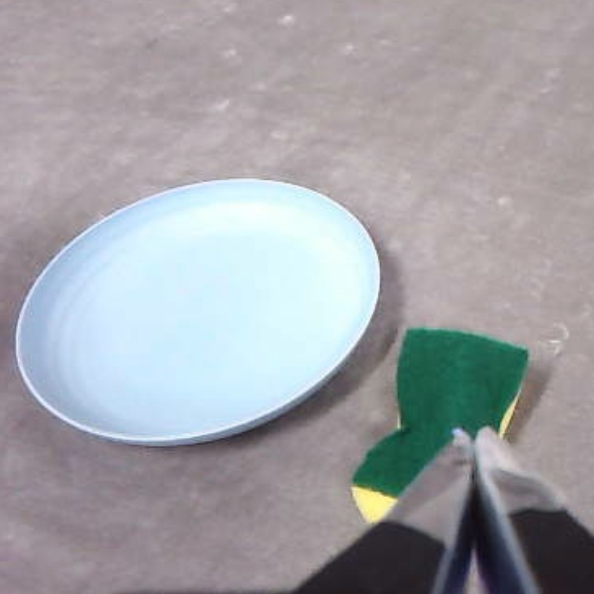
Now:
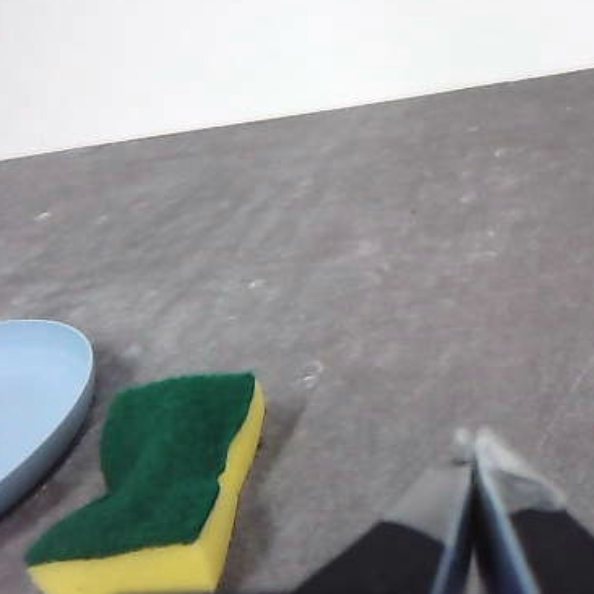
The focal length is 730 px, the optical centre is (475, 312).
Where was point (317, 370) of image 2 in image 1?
[563, 336]
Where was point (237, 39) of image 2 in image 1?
out of view
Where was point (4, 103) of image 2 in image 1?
out of view
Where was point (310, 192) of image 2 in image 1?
[557, 90]
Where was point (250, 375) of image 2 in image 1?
[523, 349]
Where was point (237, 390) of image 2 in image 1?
[513, 363]
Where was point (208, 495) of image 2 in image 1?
hidden
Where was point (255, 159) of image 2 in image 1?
[499, 16]
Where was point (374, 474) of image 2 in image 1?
out of view
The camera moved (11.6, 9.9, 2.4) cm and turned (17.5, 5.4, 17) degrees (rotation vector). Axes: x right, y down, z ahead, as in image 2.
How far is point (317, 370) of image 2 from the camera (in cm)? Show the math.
In image 1: (563, 336)
Lens distortion: small
With the camera's turn undone = (563, 336) rotated by (-17.5, -5.4, -17) degrees = (535, 546)
Shift in x = 535 − 317 = 218 px
Pixels from centre = 535 − 475 = 60 px
Depth = (focal length × move right − pixels from centre × move ahead) / shift = (730 × 11.6 − 60 × 2.4) / 218 = (8468 − 144) / 218 = 8324 / 218 = 38.2 cm
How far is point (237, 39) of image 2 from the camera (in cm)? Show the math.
In image 1: out of view, so can't triangulate
Depth by eye ≈ 75.8 cm
